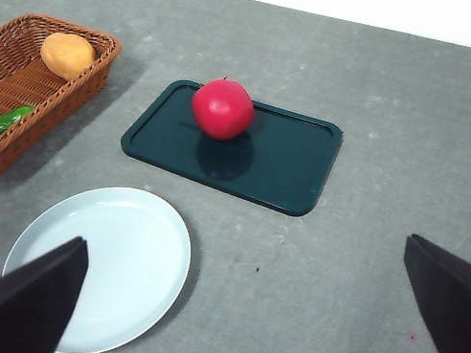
What would it take, sideways and vertically, for the arm to point at the pale grey plate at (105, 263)? [cm] Return JSON. Use signs: + is left and up.

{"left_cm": 15, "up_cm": -20}

fingertips to the tomato, forward component along the gripper's pointing direction only? [cm] Return JSON.

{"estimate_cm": 41}

How far is the fingertip position from the dark tray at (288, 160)? [cm] Return JSON.

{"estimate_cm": 43}

Moving forward 10 centimetres along where it's aimed, does the hand stay short of the pale grey plate? Return JSON.

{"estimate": true}

